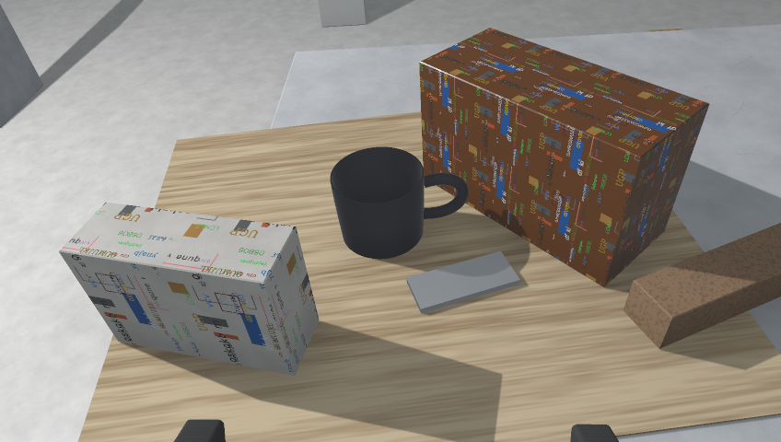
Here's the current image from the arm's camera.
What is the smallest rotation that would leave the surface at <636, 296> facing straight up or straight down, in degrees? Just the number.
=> 90
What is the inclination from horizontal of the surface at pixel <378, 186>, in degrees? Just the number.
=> 87
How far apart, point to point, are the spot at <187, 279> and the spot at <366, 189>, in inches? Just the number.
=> 8
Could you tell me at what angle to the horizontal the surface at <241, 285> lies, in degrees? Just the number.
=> 90
